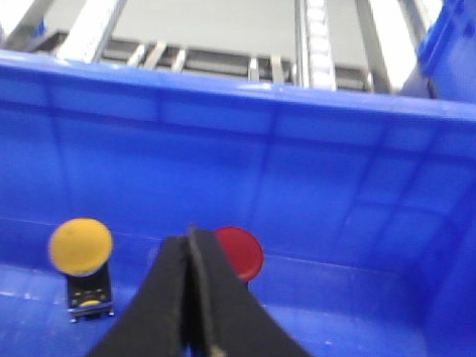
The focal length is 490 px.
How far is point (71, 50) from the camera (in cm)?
55.5
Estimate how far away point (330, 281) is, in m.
0.36
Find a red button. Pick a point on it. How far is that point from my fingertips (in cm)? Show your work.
Where the fingertips would meet: at (189, 270), depth ≈ 11.7 cm
Red button: at (244, 250), depth ≈ 29.8 cm
Ahead = object depth - fingertip depth = 29.8 - 11.7 = 18.1 cm
Right of the fingertips ≈ 3.4 cm
Down from the fingertips ≈ 3.7 cm
Straight-line distance = sqrt(ahead^2 + right^2 + down^2) = sqrt(18.1^2 + 3.4^2 + 3.7^2) = 18.8 cm
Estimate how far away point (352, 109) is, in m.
0.27
